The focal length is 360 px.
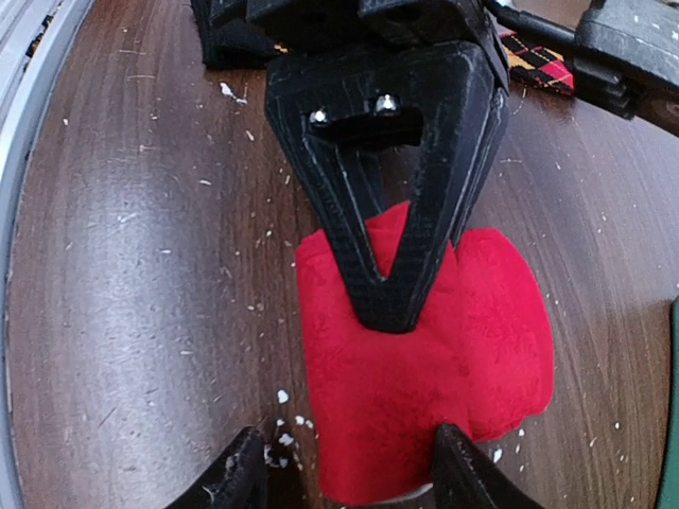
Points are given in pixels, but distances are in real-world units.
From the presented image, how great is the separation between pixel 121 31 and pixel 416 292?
0.666 feet

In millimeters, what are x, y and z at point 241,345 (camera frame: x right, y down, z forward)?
(-35, 31, 115)

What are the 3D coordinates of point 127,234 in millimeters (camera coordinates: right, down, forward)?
(-80, -6, 116)

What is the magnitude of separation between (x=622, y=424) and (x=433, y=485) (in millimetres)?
146

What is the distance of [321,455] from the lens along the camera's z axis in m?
0.092

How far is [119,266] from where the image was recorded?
0.366 feet

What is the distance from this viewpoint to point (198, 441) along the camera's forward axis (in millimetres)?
99

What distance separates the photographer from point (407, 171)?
15.9cm

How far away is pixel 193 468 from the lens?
0.096 m

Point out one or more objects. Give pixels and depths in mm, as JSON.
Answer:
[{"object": "red sock", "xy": [477, 350], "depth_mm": 120}]

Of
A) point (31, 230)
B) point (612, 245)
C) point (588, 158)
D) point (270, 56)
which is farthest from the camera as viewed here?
point (588, 158)

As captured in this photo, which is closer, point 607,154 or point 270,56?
point 270,56

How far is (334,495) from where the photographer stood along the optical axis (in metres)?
0.083

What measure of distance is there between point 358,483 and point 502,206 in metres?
0.142

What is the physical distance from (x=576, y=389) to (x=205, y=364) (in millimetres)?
167

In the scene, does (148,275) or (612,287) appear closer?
(148,275)

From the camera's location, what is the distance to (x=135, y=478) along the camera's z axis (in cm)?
8.8

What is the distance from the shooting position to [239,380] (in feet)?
0.362
